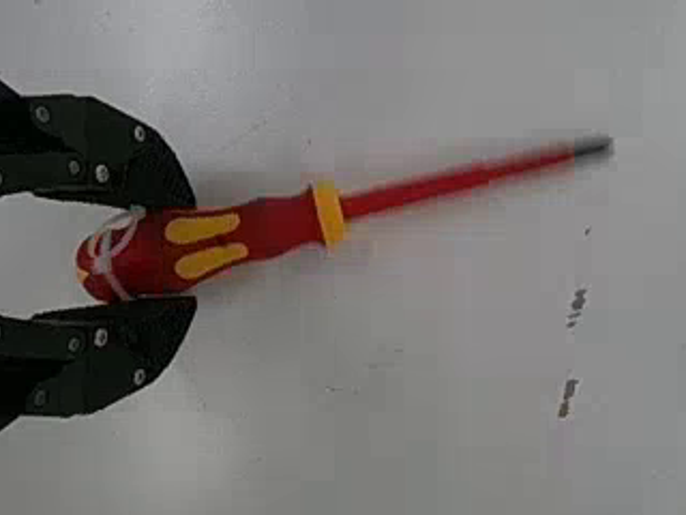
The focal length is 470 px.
Of the point at (56, 123) and the point at (545, 46), which lies nearer to the camera?
The point at (56, 123)
Depth reading at the point at (612, 67)?
169 millimetres
If you measured straight from the point at (489, 215) to the point at (515, 41) with a ruler, what would you get?
65 millimetres
depth from camera for the point at (427, 89)
177 millimetres
how far away is the point at (427, 89) from the point at (612, 67)
67 millimetres
